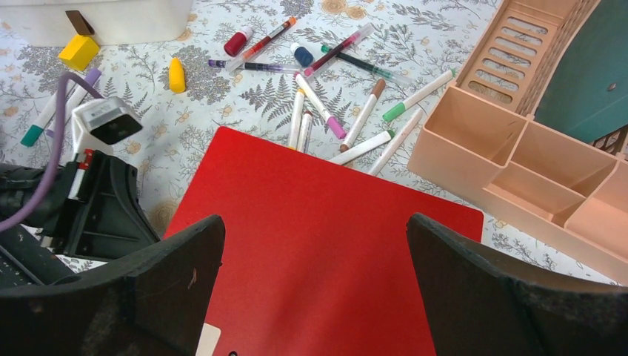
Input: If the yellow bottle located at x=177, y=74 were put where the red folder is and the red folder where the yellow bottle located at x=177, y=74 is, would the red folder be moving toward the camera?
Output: no
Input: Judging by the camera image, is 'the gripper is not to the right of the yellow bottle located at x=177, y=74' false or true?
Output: false
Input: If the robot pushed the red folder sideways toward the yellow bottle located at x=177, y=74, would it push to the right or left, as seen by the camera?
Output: left
